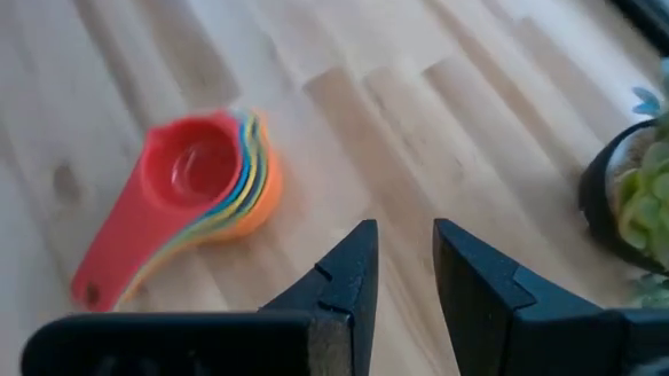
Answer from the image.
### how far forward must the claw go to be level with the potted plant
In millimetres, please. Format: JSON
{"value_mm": 98}

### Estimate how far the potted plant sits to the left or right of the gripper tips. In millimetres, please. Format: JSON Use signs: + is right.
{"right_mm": 152}

